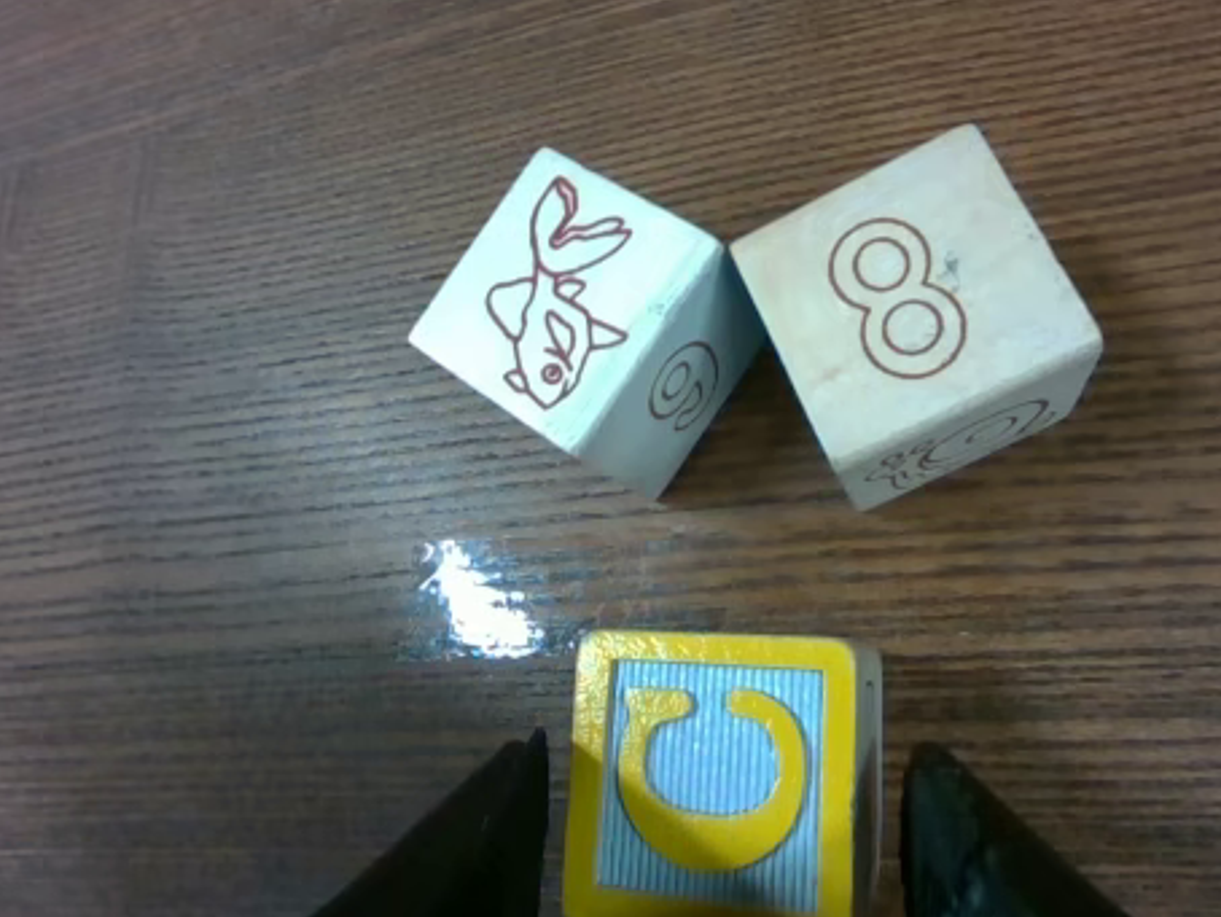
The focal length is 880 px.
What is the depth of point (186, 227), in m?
0.164
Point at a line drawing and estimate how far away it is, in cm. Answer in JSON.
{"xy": [536, 307], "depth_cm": 10.4}
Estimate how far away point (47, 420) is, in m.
0.162
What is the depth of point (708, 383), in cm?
11.7
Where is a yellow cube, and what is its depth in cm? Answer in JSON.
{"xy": [722, 840], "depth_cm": 8.2}
